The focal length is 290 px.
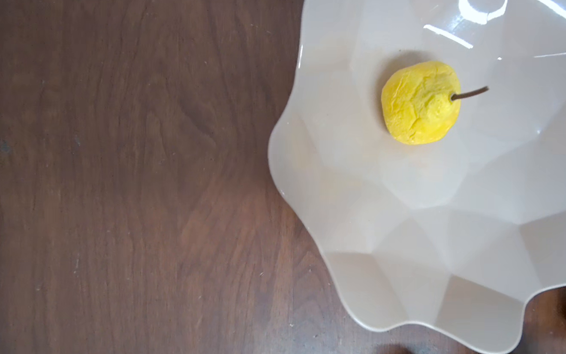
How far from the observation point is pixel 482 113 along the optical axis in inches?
9.17

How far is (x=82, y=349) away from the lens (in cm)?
21.2

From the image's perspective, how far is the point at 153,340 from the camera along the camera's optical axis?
8.43 inches

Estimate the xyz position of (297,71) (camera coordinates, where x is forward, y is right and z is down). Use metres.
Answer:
(0.180, 0.010, -0.057)

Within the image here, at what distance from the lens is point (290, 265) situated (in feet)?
0.73

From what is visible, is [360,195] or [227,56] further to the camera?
[227,56]

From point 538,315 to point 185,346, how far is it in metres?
0.31

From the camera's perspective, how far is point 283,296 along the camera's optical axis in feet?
0.72

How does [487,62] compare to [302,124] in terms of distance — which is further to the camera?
[487,62]

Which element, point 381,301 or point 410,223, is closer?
point 381,301

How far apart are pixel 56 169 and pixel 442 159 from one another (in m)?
0.28

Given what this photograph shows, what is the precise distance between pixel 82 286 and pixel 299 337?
0.16 m

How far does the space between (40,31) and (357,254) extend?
25.3cm

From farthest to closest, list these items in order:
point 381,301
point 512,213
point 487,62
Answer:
point 487,62 > point 512,213 > point 381,301

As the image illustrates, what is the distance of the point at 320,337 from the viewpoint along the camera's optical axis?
0.712ft

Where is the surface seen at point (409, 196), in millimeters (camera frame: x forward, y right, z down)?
(223, 103, 15)

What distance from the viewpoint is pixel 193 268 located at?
220mm

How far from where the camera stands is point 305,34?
0.585 ft

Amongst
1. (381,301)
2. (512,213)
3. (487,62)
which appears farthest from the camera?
(487,62)

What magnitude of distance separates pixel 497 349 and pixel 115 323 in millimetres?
255

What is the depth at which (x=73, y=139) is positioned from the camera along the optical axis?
0.747ft

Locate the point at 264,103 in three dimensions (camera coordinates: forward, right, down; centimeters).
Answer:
(23.5, -1.2, -5.1)

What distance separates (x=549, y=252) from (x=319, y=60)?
0.669 ft
